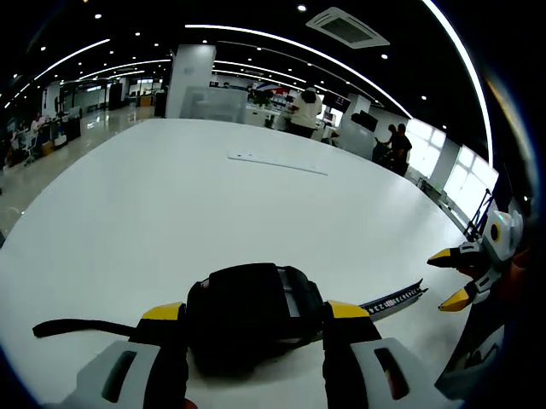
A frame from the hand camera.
**Question:** For this photo, is the spot at (x=415, y=265) or the case at (x=252, y=316) closer to the camera?
(1) the spot at (x=415, y=265)
(2) the case at (x=252, y=316)
**Answer:** 2

**Question:** For this photo, is the spot at (x=133, y=223) or the spot at (x=193, y=108) closer to the camera?
(1) the spot at (x=193, y=108)
(2) the spot at (x=133, y=223)
**Answer:** 2

**Question:** For this photo, is the spot at (x=142, y=221) or the spot at (x=298, y=107) closer to the camera?
(1) the spot at (x=298, y=107)
(2) the spot at (x=142, y=221)
**Answer:** 2

**Question:** For this photo, is the spot at (x=341, y=181) or the spot at (x=331, y=105) closer to the camera?
(1) the spot at (x=341, y=181)
(2) the spot at (x=331, y=105)
**Answer:** 1

**Question:** How distant is the spot at (x=133, y=223) from the case at (x=252, y=316)?
(1) 0.378 metres
(2) 0.205 metres
**Answer:** 2

**Question:** Distance, the spot at (x=331, y=105) to the spot at (x=341, y=181)?
(1) 3.595 metres
(2) 5.188 metres
**Answer:** 1

